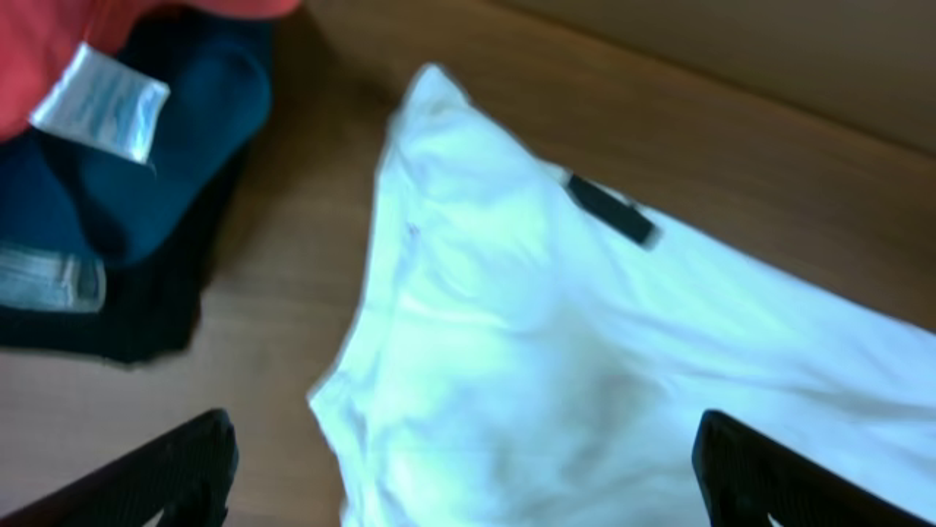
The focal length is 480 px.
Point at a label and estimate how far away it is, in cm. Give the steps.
Location: (98, 109)
Opposite edges: (86, 143), (124, 66)
Apparent size = √((124 - 86)² + (143 - 66)²) = 86 px
Actual size ≈ 3.3 cm
Depth = focal length × actual size / apparent size = 480 × 3.3 / 86 = 18.4 cm
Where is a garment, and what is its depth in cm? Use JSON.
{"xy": [92, 205], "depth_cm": 20.0}
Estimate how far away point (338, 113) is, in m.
0.32
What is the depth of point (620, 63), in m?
0.38
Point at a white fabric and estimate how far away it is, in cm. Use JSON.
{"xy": [550, 343], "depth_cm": 34.2}
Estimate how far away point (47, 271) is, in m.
0.21
